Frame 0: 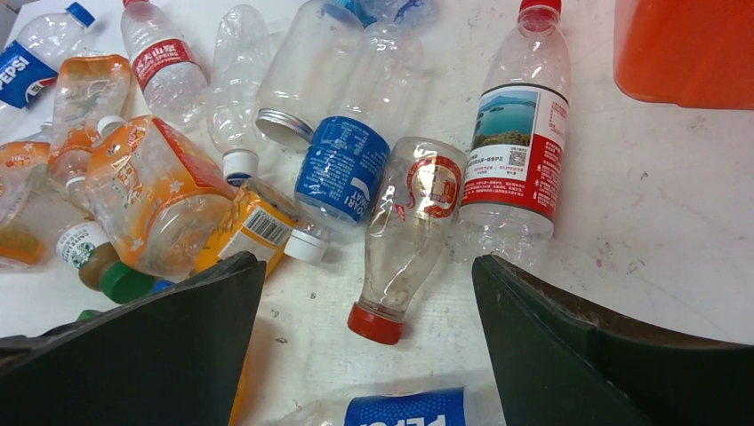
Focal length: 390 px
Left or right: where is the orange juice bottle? left
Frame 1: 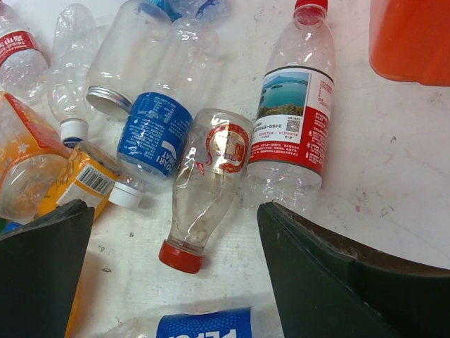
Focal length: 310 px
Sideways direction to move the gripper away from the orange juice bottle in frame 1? right
